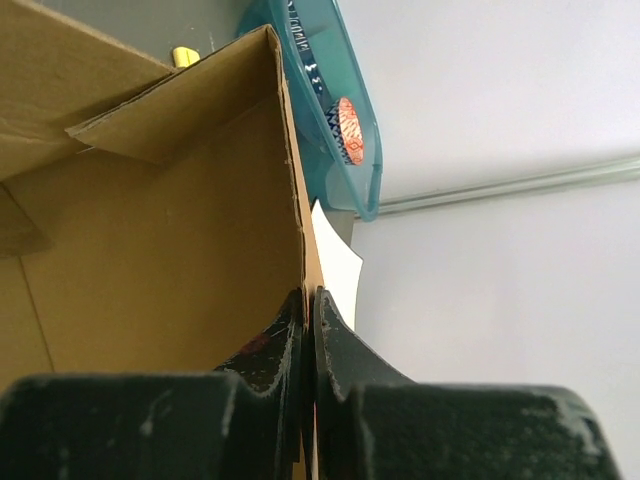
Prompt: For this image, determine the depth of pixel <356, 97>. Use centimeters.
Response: Approximately 69.2 cm.

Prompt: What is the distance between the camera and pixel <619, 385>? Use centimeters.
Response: Approximately 51.0 cm.

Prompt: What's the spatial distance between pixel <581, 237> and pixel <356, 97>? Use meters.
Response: Approximately 0.457 m.

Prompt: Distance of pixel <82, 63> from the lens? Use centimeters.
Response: Approximately 12.5 cm.

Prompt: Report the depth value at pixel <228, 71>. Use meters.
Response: Approximately 0.144 m.

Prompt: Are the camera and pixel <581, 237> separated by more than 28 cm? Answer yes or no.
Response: Yes.

